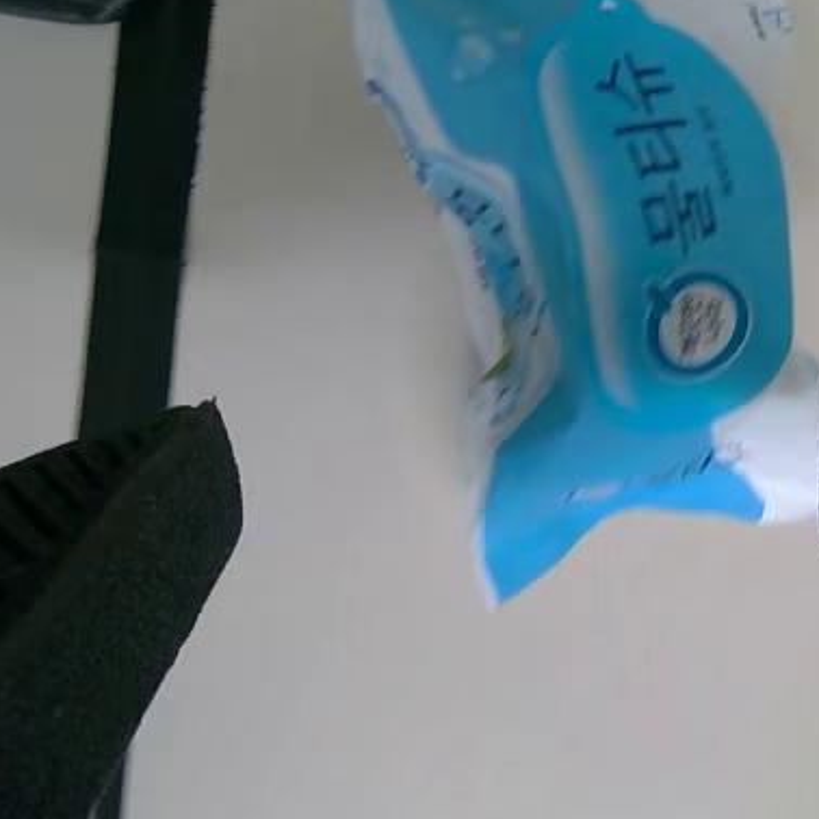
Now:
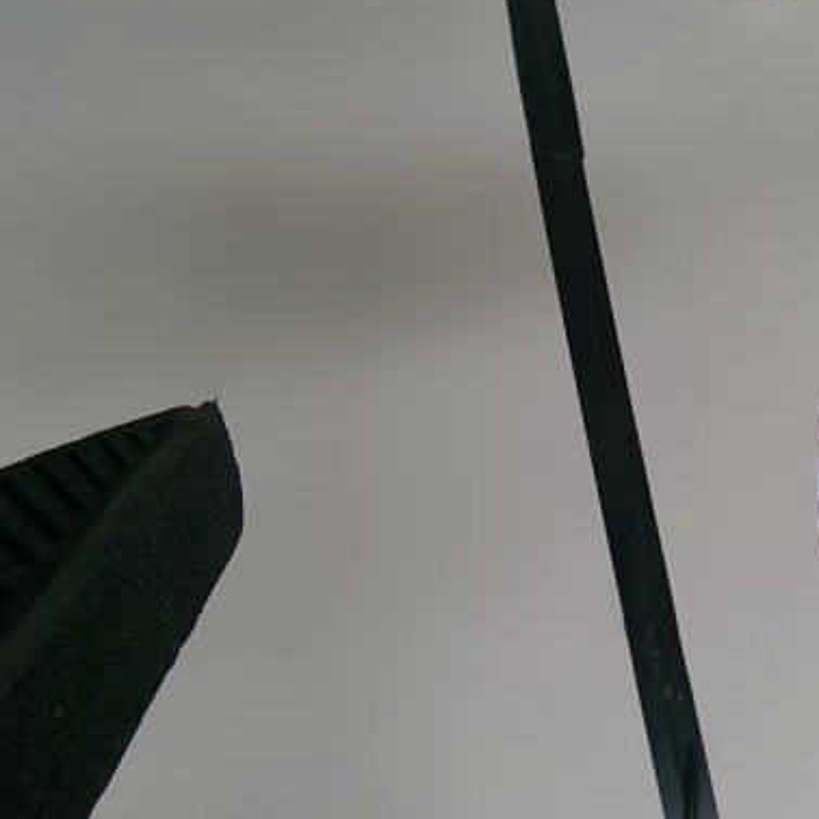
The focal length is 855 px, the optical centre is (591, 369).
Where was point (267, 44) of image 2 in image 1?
out of view
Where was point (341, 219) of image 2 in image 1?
out of view
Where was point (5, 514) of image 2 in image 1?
on the gripper
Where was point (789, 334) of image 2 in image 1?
out of view
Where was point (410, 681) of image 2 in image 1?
out of view
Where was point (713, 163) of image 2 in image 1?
[369, 784]
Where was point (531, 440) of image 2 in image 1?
out of view
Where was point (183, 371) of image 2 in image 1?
out of view
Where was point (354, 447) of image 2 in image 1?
out of view
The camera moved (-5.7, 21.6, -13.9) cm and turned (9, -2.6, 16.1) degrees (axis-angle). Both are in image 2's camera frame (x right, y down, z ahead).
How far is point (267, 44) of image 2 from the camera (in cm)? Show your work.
Same point in image 1: out of view, so can't triangulate
Depth by eye ≈ 30.9 cm
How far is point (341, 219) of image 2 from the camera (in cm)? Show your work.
Same point in image 1: out of view, so can't triangulate
Depth by eye ≈ 30.1 cm
